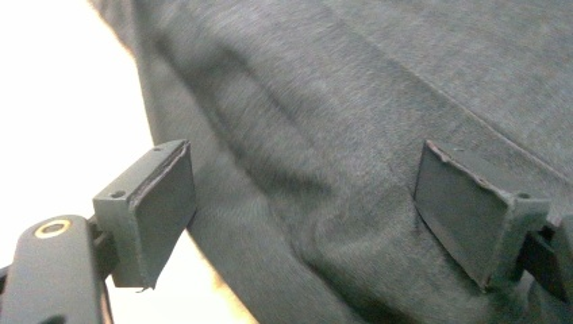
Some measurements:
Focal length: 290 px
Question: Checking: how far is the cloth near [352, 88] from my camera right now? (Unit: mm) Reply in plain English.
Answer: It's about 162mm away.

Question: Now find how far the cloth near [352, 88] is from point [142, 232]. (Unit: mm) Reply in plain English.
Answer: Around 128mm, point to point.

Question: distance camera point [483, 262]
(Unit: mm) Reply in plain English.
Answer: It's about 77mm away.

